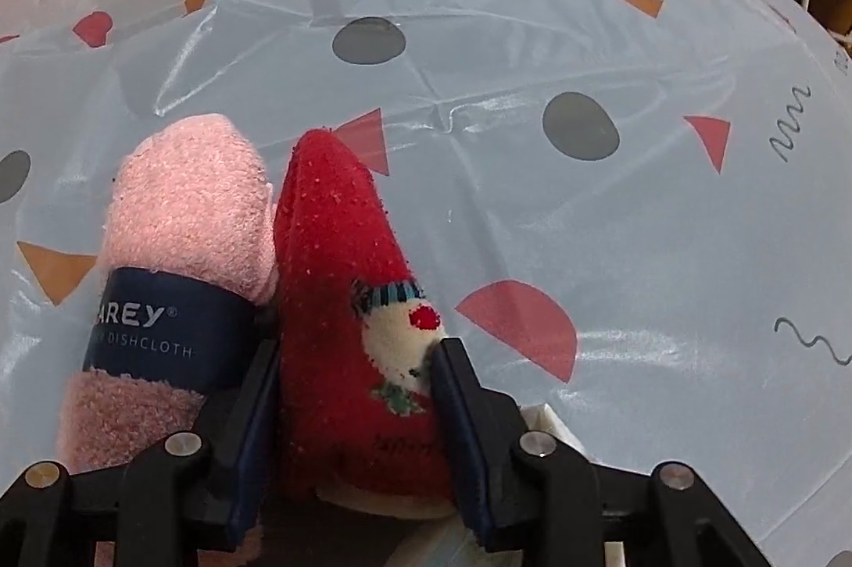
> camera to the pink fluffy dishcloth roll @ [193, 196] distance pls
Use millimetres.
around 120 mm
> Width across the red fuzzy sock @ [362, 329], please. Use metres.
around 0.036 m
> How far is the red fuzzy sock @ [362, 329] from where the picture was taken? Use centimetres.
around 9.9 cm
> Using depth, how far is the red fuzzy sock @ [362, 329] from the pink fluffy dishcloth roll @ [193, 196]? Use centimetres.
around 5.6 cm
